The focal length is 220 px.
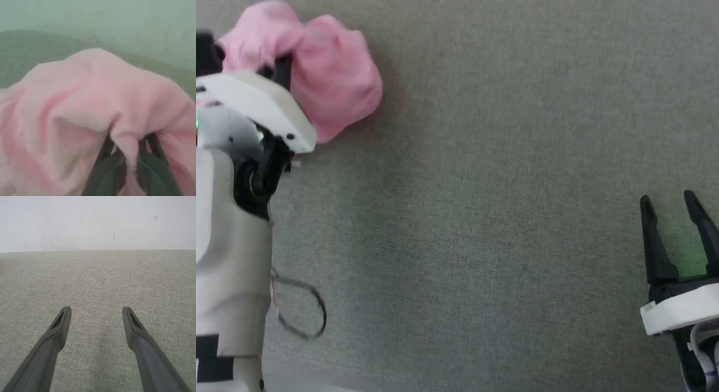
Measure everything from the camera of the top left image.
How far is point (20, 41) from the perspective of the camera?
0.365 metres

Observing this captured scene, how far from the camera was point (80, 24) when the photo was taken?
1.646 feet

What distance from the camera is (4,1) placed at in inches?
21.46

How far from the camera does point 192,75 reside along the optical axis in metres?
0.320

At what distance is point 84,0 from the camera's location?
0.448m

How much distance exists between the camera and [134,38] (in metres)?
0.468

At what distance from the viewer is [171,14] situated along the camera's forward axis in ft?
1.279

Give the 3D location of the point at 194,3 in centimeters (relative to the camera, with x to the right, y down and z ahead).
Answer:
(16.7, -16.7, 35.4)

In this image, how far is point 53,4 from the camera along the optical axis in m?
0.490

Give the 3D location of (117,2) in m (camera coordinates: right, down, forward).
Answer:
(0.036, -0.186, 0.421)

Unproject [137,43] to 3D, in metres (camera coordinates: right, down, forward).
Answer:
(0.086, -0.120, 0.475)
